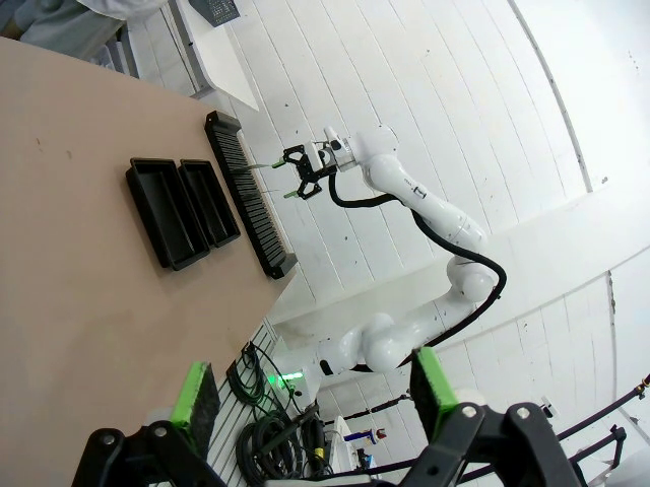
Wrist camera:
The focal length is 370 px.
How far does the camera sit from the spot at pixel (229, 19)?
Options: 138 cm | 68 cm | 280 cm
138 cm

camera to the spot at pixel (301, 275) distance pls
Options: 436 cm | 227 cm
227 cm

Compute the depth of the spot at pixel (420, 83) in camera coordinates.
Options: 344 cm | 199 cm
199 cm

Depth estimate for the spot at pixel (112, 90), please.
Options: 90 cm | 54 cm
54 cm

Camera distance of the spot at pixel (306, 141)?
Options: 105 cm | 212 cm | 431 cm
212 cm

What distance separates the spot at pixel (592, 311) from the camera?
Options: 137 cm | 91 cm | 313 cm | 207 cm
207 cm

